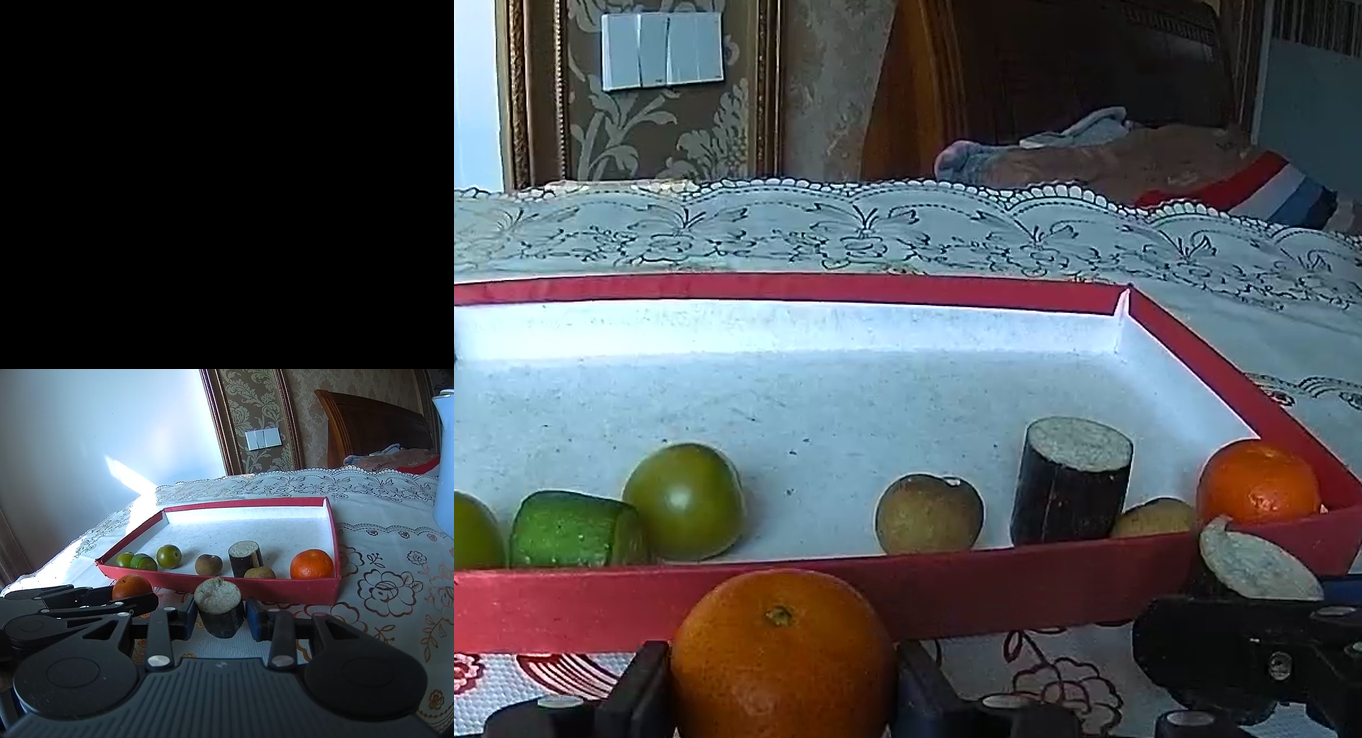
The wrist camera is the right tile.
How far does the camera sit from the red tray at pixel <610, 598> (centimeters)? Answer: 17.5 centimeters
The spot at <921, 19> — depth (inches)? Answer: 47.7 inches
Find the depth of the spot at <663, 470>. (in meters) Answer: 0.219 meters
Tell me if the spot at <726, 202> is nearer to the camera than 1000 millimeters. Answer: yes
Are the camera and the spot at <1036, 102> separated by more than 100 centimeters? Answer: yes
